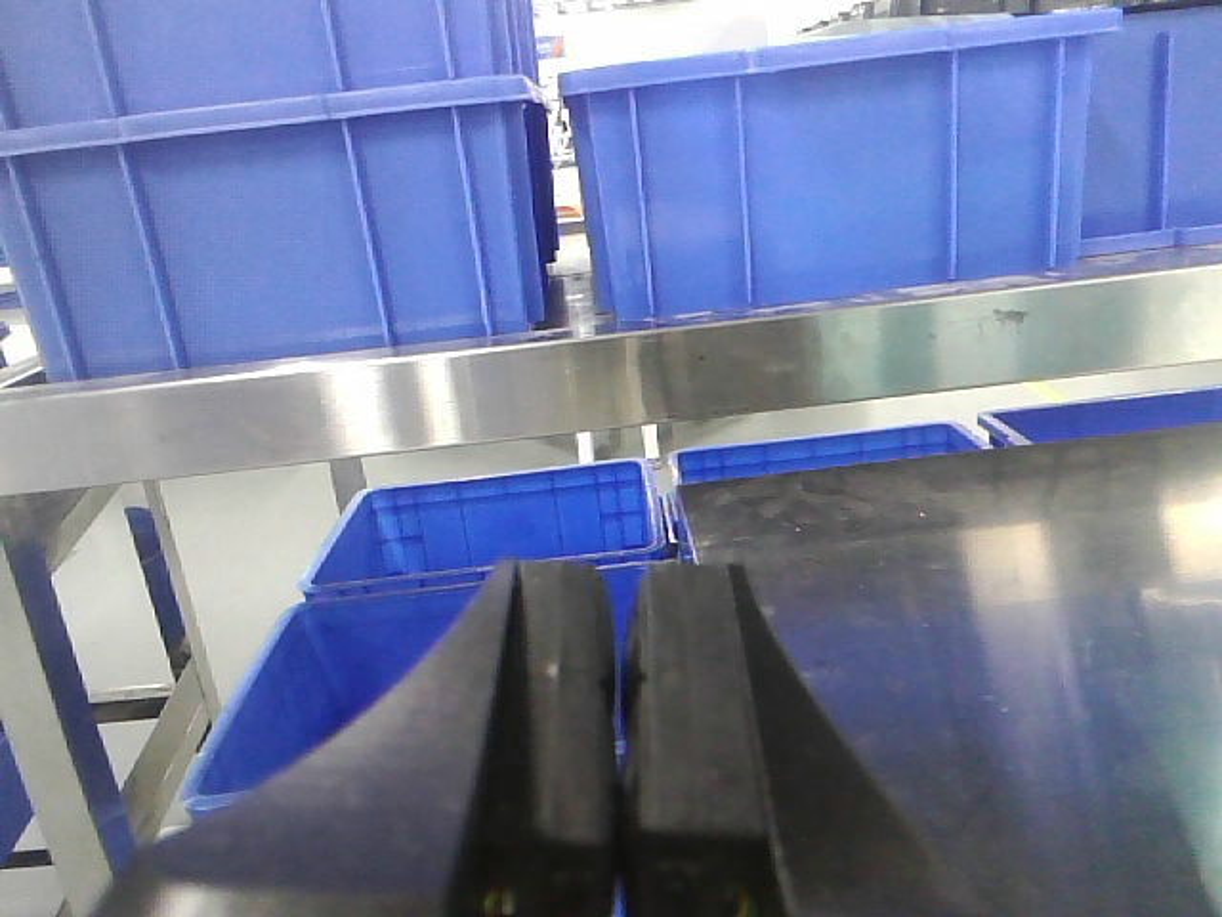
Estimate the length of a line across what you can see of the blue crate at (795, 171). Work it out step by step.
Physical size ≈ 32.6 cm
Opposite edges: (582, 200), (1084, 133)
Size in the image = √((1084 - 582)² + (200 - 133)²) = 506 px
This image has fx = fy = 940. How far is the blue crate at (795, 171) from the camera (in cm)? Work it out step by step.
Distance from the camera = focal length × physical size / size in the image = 940 × 32.6 / 506 = 60.6 cm
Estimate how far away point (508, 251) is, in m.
0.60
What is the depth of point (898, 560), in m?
0.48
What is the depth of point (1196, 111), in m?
0.71
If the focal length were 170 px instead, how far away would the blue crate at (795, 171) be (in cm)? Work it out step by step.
Distance from the camera = focal length × physical size / size in the image = 170 × 32.6 / 506 = 11.0 cm
